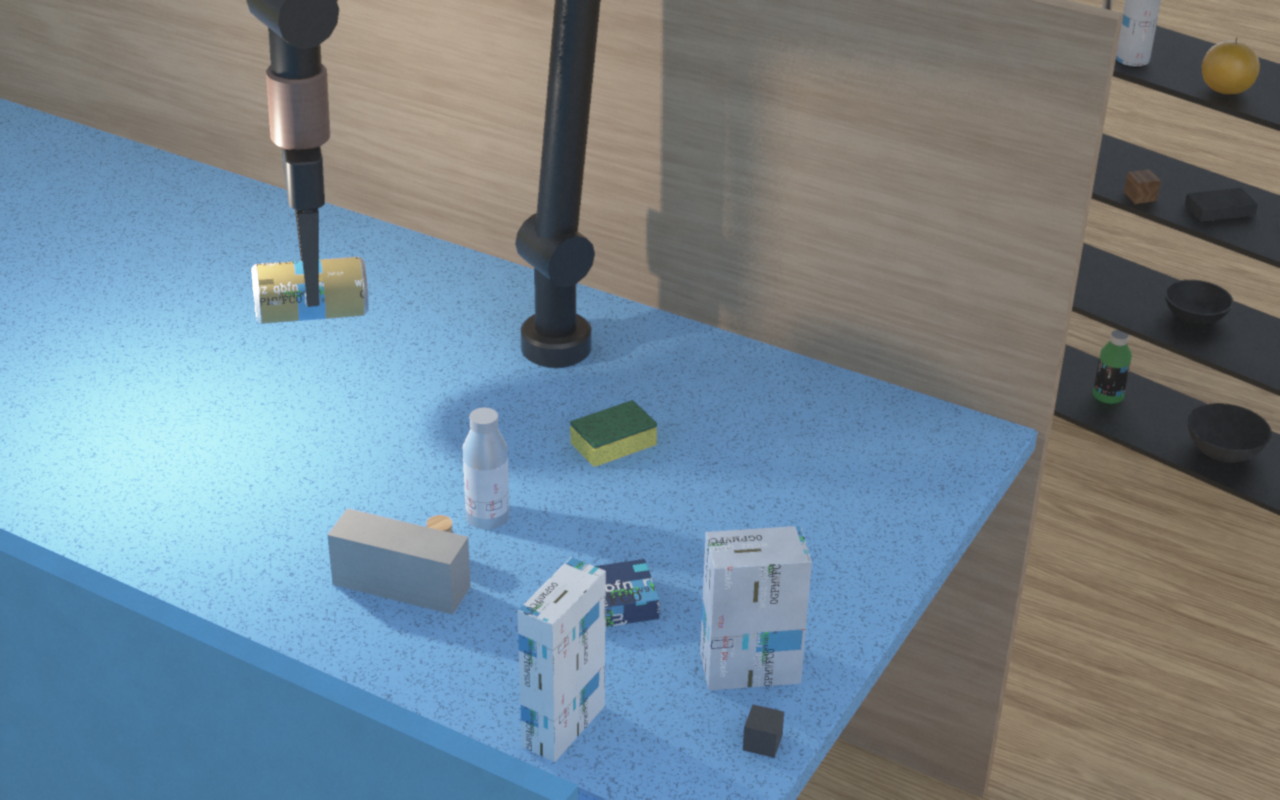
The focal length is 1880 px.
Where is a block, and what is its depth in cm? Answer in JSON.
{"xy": [399, 561], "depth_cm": 192.8}
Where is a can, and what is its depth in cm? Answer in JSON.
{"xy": [290, 291], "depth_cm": 204.5}
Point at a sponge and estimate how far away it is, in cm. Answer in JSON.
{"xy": [613, 433], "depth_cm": 215.4}
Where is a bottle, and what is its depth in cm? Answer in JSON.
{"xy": [485, 472], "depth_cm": 201.5}
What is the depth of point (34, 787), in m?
1.62
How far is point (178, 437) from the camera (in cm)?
219.0
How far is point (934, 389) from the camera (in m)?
2.27
